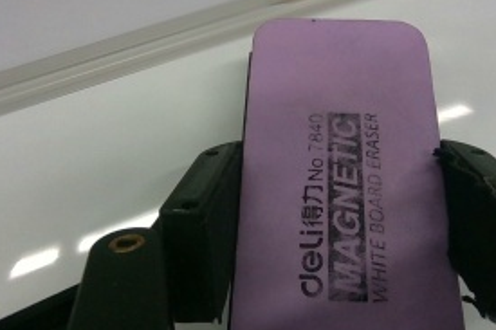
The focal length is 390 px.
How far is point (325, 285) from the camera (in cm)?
7.8
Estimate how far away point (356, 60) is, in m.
0.100
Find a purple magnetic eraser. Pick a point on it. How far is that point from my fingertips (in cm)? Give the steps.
Where the fingertips would meet: at (336, 184), depth ~ 11.4 cm
Purple magnetic eraser: at (347, 307), depth ~ 7.7 cm
Forward = object depth - fingertip depth = 7.7 - 11.4 = -3.7 cm
Right of the fingertips ~ -0.1 cm
Down from the fingertips ~ 2.2 cm
Straight-line distance = sqrt(forward**2 + right**2 + down**2) = sqrt((-3.7)**2 + (-0.1)**2 + 2.2**2) = 4.3 cm
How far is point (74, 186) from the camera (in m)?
0.125
